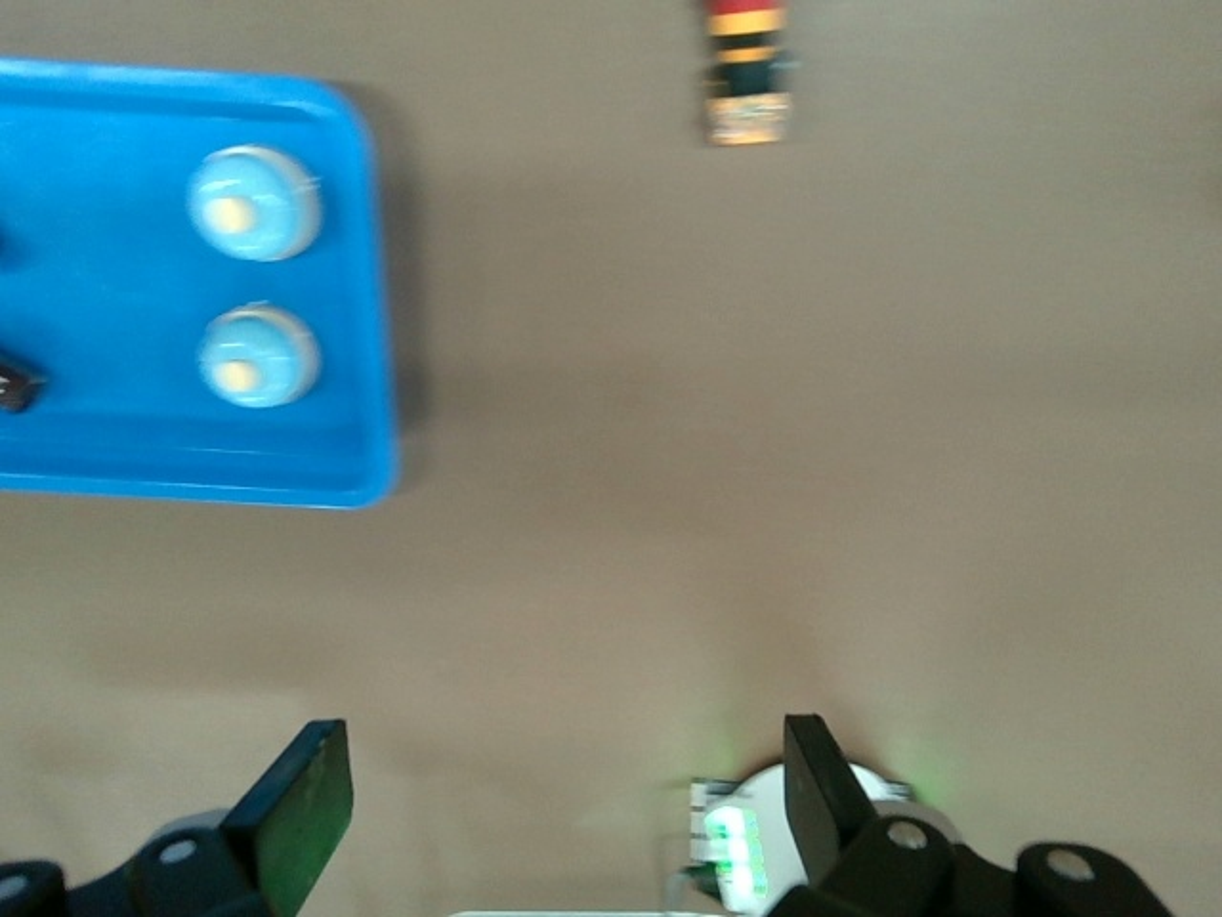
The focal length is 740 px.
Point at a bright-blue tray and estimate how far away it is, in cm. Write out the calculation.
Pixel: (111, 285)
Endpoints: (198, 73), (198, 497)
Span in the image = 497 − 73 = 424 px
Physical span ≈ 26.3 cm
Depth = focal length × physical span ÷ span in the image = 740 × 26.3 ÷ 424 = 45.9 cm
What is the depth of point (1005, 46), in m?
0.395
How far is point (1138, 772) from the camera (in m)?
0.642
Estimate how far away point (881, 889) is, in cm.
9.2
